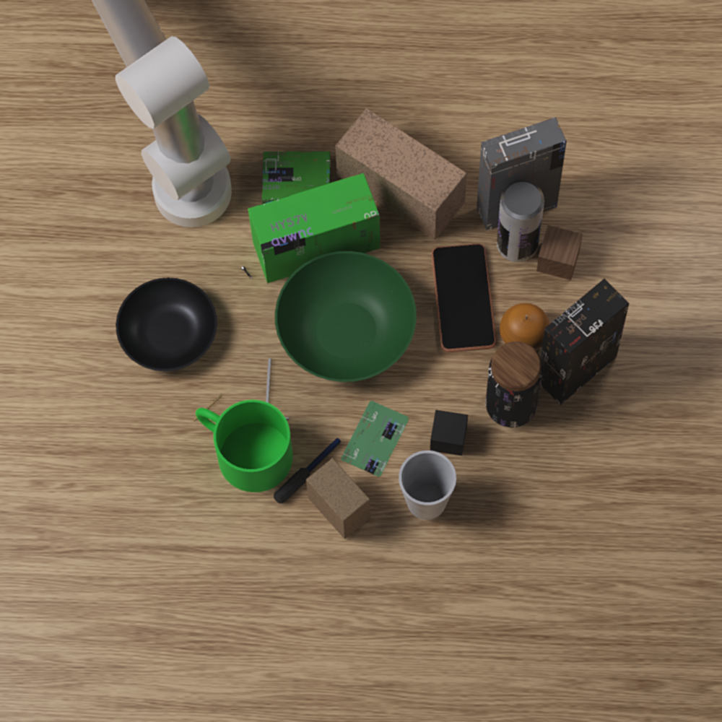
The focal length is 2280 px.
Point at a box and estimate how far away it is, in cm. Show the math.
Location: (402, 173)
Edge pixels: (343, 135), (457, 211)
Size in pixels = √((457 − 343)² + (211 − 135)²) = 137 px
True size ≈ 17.3 cm
Depth = focal length × true size ÷ size in pixels = 2280 × 17.3 ÷ 137 = 287.9 cm
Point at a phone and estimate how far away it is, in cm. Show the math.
Location: (463, 297)
Edge pixels: (436, 300), (490, 295)
Size in pixels = √((490 − 436)² + (300 − 295)²) = 54 px
True size ≈ 6.8 cm
Depth = focal length × true size ÷ size in pixels = 2280 × 6.8 ÷ 54 = 287.1 cm
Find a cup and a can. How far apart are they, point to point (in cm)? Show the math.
Cup: at (427, 483), depth ≈ 277.1 cm
Can: at (520, 221), depth ≈ 276.7 cm
Difference in the image plane ≈ 33.8 cm
Depth difference = 277.1 − 276.7 = 0.4 cm
Straight-line distance = √(difference in the image plane² + depth difference²) = √(33.8² + 0.4²) = 33.8 cm
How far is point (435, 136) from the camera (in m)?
2.95
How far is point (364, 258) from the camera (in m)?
2.84
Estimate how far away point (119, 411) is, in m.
2.82
